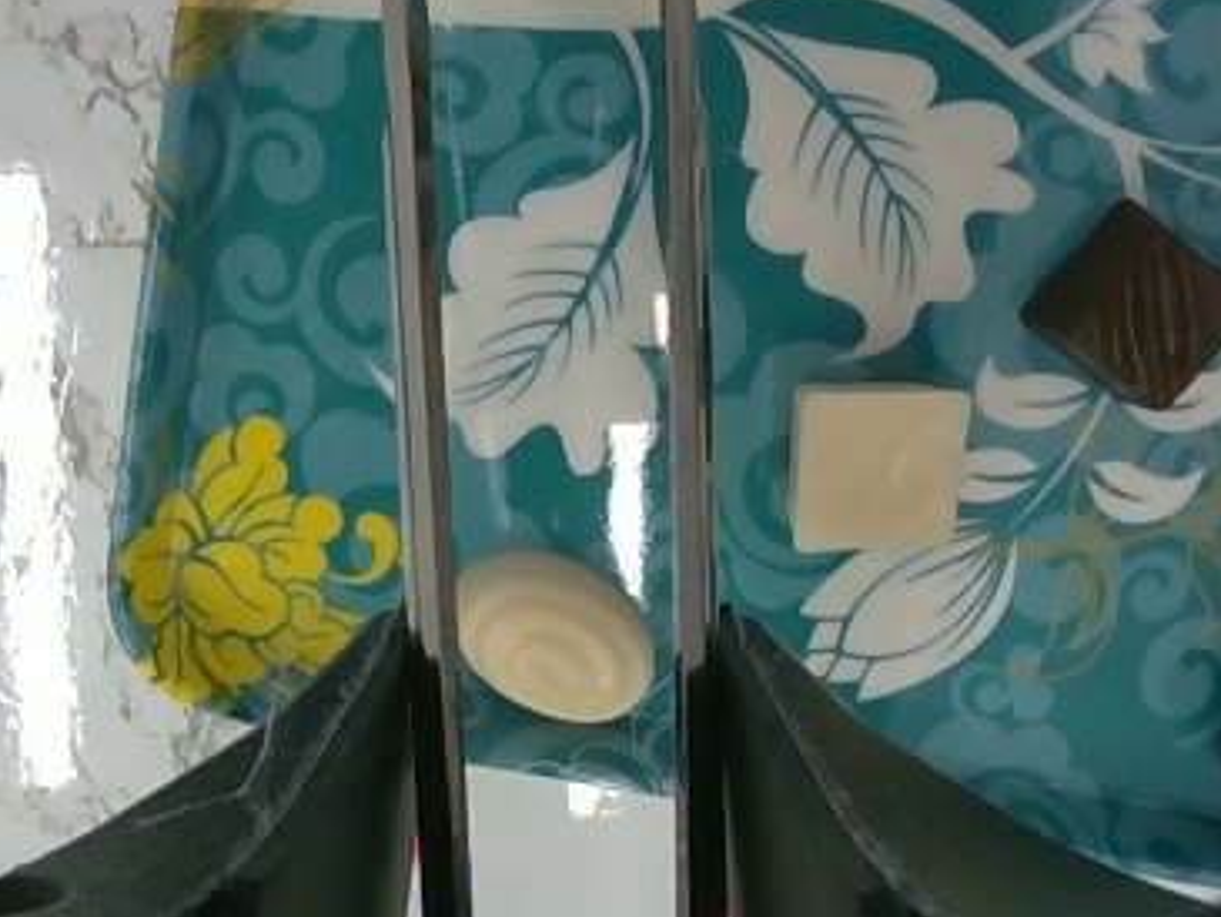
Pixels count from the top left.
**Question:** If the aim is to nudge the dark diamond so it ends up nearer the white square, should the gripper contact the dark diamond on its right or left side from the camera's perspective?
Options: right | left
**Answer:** right

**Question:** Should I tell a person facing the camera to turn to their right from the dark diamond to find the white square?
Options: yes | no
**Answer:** yes

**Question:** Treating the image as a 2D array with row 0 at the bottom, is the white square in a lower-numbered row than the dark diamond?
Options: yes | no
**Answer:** yes

